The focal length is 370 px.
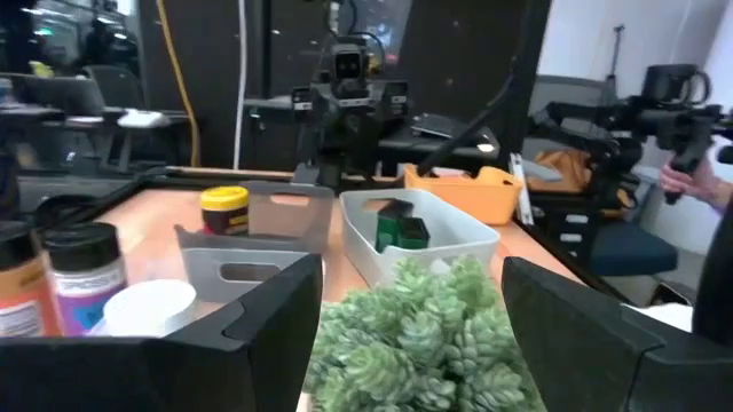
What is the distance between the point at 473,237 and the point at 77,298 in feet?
1.279

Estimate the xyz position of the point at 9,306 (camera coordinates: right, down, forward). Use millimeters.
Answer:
(-265, 71, 270)

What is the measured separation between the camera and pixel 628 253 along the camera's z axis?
1367 millimetres

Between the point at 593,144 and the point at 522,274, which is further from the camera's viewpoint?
the point at 593,144

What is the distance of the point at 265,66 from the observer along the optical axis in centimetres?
110.6

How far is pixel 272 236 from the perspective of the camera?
0.557 meters

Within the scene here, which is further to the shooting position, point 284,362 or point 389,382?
point 389,382

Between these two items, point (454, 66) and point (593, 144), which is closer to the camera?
point (593, 144)

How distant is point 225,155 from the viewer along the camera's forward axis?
2.631 m

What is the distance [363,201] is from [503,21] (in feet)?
6.938

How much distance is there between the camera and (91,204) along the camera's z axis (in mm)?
575

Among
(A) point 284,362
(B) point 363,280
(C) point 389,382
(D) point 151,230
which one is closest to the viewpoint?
(A) point 284,362

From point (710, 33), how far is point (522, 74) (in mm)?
2808

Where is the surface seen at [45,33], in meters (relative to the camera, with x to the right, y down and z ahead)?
(-2.593, -1.410, 2.934)

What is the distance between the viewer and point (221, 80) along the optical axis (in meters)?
2.600

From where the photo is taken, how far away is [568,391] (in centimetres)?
7.5

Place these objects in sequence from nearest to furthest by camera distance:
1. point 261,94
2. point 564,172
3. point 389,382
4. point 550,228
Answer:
point 389,382, point 550,228, point 261,94, point 564,172

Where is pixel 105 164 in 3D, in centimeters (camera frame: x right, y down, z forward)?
(-192.8, -33.6, 268.1)

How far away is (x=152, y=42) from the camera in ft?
8.871

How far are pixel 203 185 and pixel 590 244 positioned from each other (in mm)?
842

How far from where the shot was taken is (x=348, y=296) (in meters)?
0.230

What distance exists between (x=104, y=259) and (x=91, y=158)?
321.6 centimetres

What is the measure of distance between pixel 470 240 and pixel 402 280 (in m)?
0.263
